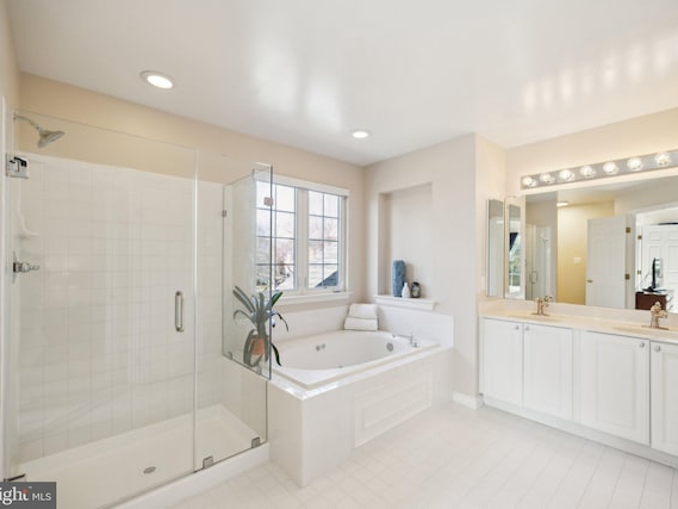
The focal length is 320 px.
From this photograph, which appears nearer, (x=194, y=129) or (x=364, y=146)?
(x=194, y=129)

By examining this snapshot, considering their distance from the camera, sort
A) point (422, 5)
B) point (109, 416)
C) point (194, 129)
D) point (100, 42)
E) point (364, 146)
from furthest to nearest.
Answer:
point (364, 146), point (194, 129), point (109, 416), point (100, 42), point (422, 5)

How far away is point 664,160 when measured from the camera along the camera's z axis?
2283 millimetres

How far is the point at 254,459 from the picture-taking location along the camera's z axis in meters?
2.16

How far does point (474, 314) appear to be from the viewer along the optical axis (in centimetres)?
286

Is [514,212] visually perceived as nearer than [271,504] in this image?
No

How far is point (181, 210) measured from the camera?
8.32ft

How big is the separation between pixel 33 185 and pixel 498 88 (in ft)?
9.82

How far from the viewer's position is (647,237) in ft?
7.80

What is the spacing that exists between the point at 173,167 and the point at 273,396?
1.89 metres

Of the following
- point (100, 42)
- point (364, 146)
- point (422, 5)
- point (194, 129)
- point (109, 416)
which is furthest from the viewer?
point (364, 146)

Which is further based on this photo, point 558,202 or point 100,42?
point 558,202

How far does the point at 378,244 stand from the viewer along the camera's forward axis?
3.82 metres

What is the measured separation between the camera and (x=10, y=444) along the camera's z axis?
1.67 metres

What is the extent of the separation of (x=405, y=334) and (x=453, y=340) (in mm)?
562

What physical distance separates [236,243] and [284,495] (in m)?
1.75

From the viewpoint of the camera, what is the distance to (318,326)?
3.51 metres

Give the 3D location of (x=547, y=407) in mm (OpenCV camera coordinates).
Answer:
(1670, 1219, 2451)

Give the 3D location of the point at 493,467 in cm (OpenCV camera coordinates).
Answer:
(102, 139, 202)

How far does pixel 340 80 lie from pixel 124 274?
6.72ft

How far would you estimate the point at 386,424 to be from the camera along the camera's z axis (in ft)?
7.94

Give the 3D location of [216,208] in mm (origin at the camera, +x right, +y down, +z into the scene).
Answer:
(-985, -376, 2627)

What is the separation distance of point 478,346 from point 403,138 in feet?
6.84
